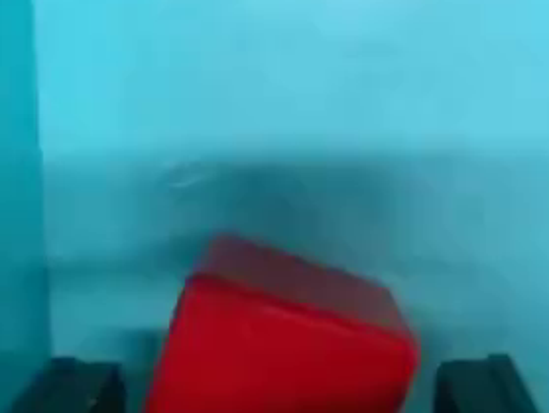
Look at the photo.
Prompt: which one closer to camera, the red block seen at (x=268, y=396) or the spot at pixel (x=87, y=115)?
(A) the red block seen at (x=268, y=396) (B) the spot at pixel (x=87, y=115)
Response: A

Prompt: What's the distance to the spot at pixel (x=122, y=124) from the camera position?
(A) 0.20 m (B) 0.36 m (C) 0.11 m (D) 0.06 m
Response: A

Prompt: Is it the case that the spot at pixel (x=8, y=317) lies farther from the camera than the spot at pixel (x=77, y=412)?
(A) No (B) Yes
Response: B

Prompt: The spot at pixel (x=530, y=28) — depth?
(A) 0.19 m (B) 0.09 m (C) 0.06 m (D) 0.13 m
Response: A

